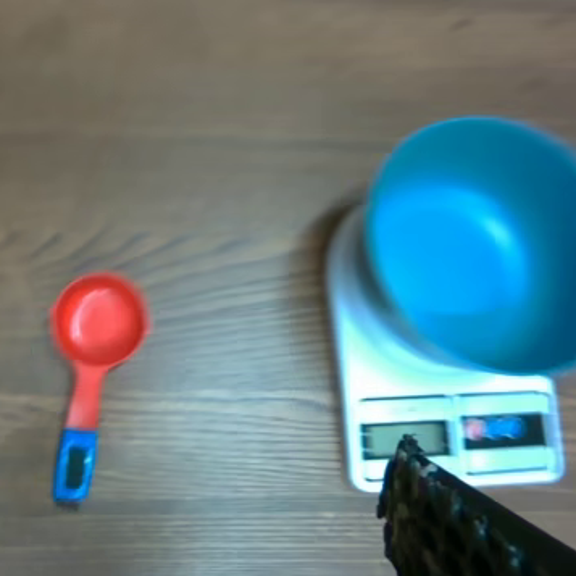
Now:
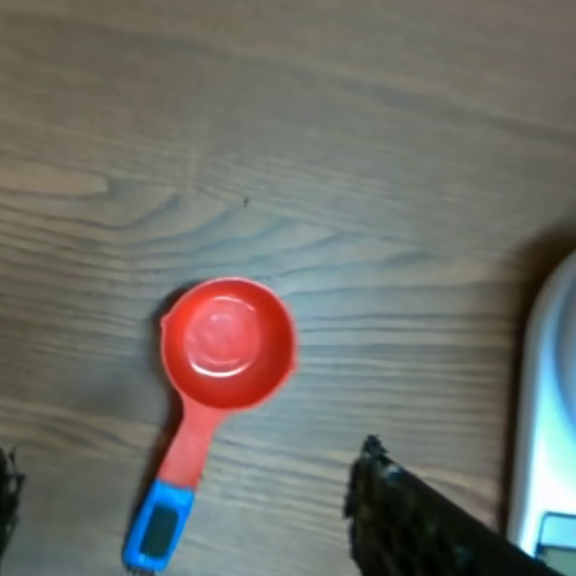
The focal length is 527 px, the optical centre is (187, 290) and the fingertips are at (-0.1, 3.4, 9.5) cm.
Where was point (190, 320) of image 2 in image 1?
[72, 311]
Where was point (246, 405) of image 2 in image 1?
[120, 360]
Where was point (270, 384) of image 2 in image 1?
[134, 342]
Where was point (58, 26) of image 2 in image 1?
out of view
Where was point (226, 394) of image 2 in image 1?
[104, 355]
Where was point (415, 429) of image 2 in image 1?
[262, 364]
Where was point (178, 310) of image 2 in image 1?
[59, 303]
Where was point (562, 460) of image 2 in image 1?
[369, 362]
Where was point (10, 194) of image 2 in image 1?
out of view
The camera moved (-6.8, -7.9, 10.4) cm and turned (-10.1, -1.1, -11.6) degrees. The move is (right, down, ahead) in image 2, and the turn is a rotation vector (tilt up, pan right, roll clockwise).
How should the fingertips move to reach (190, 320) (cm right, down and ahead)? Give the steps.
Same point in image 1: (72, 311)
Lens distortion: small
Without the rotation = (72, 311) rotated by (10.1, 1.1, 11.6) degrees = (89, 196)
Disparity in y = 196 − 320 = -124 px
Pixels from centre = 196 − 290 = -94 px
Depth = (focal length × move down − pixels from centre × move ahead) ÷ disparity = (527 × (-7.9) − (-94) × 10.4) ÷ (-124) = (-4163.3 − (-977.6)) ÷ (-124) = -3185.7 ÷ (-124) = 25.7 cm
Right of the camera = (x − centre x) × depth ÷ focal length = (190 − 187) × 25.7 ÷ 527 = 0.1 cm
Down from the camera = (y − centre y) × depth ÷ focal length = (320 − 290) × 25.7 ÷ 527 = 1.5 cm
From the fingertips = (right, down, depth) − fingertips = (0.1, 1.5, 25.7) − (-0.1, 3.4, 9.5) = (0.2, -1.9, 16.2) cm
Is that point where the fingertips would close? no
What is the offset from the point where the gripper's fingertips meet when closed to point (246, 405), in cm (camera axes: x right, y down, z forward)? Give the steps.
Same point in image 1: (120, 360)
Lens distortion: small
Without the rotation = (120, 360) rotated by (10.1, 1.1, 11.6) degrees = (127, 254)
Disparity in y = 254 − 405 = -151 px
Pixels from centre = 254 − 290 = -36 px
Depth = (focal length × move down − pixels from centre × move ahead) ÷ disparity = (527 × (-7.9) − (-36) × 10.4) ÷ (-151) = (-4163.3 − (-374.4)) ÷ (-151) = -3788.9 ÷ (-151) = 25.1 cm
Right of the camera = (x − centre x) × depth ÷ focal length = (246 − 187) × 25.1 ÷ 527 = 2.8 cm
Down from the camera = (y − centre y) × depth ÷ focal length = (405 − 290) × 25.1 ÷ 527 = 5.5 cm
From the fingertips = (right, down, depth) − fingertips = (2.8, 5.5, 25.1) − (-0.1, 3.4, 9.5) = (2.9, 2.1, 15.6) cm
Is that point where the fingertips would close? no
